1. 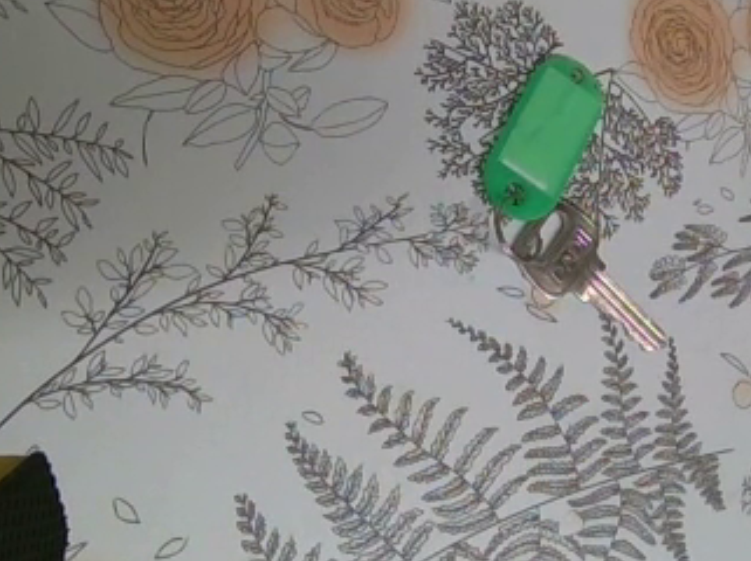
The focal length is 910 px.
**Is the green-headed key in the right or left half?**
right

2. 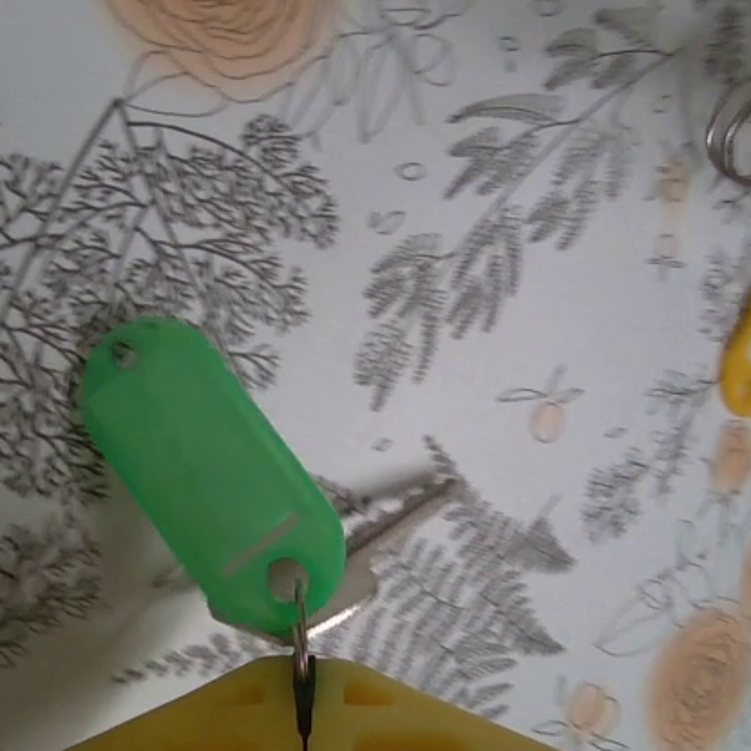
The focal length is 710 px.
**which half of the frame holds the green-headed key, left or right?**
left

